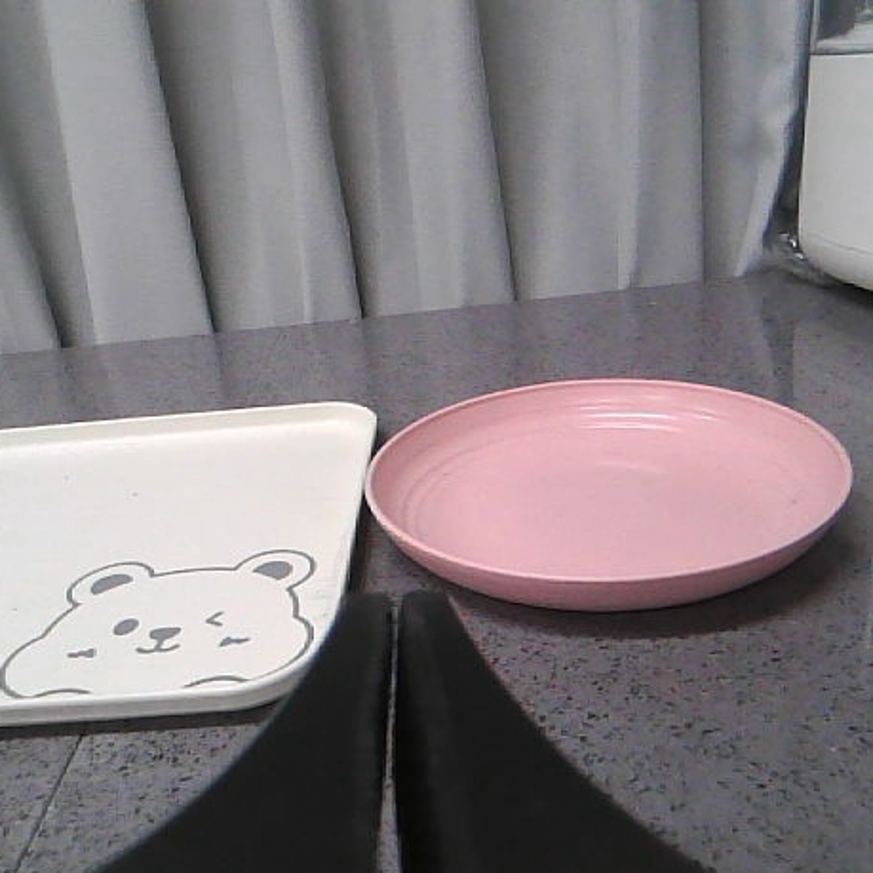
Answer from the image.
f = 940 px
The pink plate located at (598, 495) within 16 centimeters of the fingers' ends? No
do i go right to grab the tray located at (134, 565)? No
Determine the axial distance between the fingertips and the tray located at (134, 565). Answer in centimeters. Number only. 26.6
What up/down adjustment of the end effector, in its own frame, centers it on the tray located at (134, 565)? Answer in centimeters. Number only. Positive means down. 13.5
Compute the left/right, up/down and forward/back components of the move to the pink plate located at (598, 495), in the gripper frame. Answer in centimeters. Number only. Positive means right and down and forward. 9.3, 10.8, 27.9
